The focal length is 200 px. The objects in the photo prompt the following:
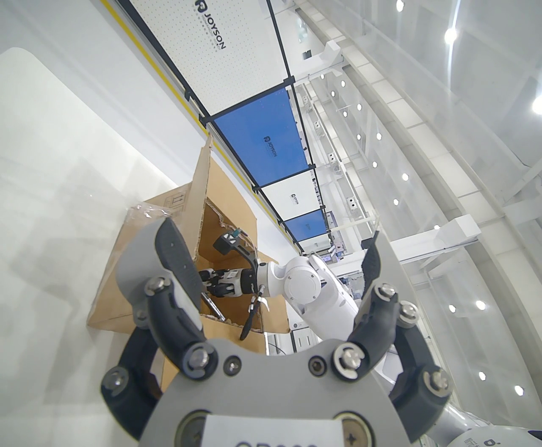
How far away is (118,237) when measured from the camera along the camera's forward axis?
1.246 feet

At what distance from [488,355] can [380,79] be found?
708.9cm

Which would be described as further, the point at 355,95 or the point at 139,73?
the point at 355,95

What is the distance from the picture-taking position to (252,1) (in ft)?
5.032

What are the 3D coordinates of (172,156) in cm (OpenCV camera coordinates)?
(-85.7, -55.8, 164.2)

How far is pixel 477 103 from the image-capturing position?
316.1cm

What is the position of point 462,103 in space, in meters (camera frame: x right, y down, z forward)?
(3.459, -2.240, 3.459)

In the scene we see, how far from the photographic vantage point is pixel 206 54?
5.896 ft

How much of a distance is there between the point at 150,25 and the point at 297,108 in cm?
158.8

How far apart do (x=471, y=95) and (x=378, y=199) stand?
3.353 m

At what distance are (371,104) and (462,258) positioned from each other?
4532 mm

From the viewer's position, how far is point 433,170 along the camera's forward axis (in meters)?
4.385

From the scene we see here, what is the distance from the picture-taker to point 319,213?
4.408 m

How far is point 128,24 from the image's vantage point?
1.469 metres

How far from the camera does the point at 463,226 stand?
3.759m

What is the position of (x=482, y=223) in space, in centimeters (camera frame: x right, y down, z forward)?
(404.5, 0.1, 371.0)

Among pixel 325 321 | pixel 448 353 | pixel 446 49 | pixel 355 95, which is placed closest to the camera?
pixel 325 321

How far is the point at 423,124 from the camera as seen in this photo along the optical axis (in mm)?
4552

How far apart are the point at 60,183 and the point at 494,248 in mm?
5552

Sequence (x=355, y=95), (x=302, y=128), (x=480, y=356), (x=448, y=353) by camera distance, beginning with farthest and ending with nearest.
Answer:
1. (x=355, y=95)
2. (x=448, y=353)
3. (x=480, y=356)
4. (x=302, y=128)

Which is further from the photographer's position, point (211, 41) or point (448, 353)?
point (448, 353)

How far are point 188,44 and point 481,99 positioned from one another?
4490 millimetres

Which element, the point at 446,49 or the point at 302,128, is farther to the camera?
the point at 446,49
